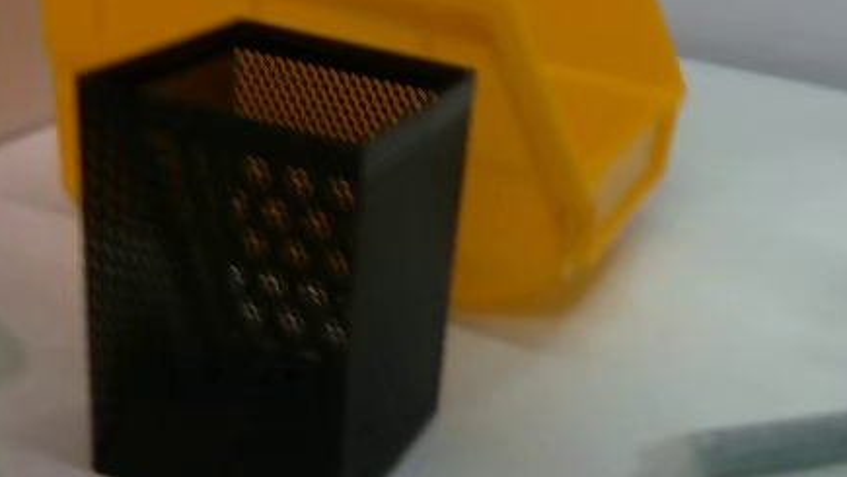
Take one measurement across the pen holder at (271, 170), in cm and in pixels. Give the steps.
Physical size ≈ 9.4 cm
Edge pixels: (84, 258), (446, 299)
Size in the image = √((446 - 84)² + (299 - 258)²) = 364 px
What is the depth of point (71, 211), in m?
0.453
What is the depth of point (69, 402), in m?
0.343
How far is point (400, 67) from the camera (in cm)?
31.6
